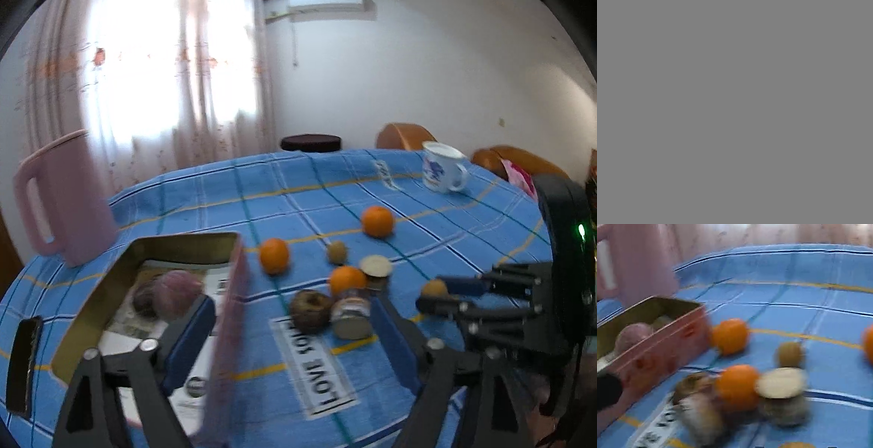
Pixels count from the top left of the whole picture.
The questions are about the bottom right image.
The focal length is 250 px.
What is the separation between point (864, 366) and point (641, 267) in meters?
0.456

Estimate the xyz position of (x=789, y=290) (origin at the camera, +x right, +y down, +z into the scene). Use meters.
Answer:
(0.083, -0.075, 0.383)

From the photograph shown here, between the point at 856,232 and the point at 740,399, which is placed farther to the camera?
the point at 856,232

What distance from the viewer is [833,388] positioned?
0.175m

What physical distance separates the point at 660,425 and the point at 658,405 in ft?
0.089

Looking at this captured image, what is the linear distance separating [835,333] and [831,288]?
0.140 metres

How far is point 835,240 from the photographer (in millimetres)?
1374

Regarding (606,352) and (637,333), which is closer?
(637,333)

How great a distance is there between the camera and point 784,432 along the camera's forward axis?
0.150 meters

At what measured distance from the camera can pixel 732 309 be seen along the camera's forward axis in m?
0.358

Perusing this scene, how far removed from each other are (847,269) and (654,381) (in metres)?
0.327

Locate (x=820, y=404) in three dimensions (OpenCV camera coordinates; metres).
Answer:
(0.062, 0.049, 0.163)

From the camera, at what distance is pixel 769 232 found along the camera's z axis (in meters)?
1.254

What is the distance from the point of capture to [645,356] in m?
0.221

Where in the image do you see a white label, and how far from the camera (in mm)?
(647, 444), 167 mm

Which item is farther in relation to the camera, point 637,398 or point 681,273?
point 681,273

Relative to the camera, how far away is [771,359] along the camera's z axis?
0.226 meters

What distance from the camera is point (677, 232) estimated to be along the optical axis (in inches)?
41.96
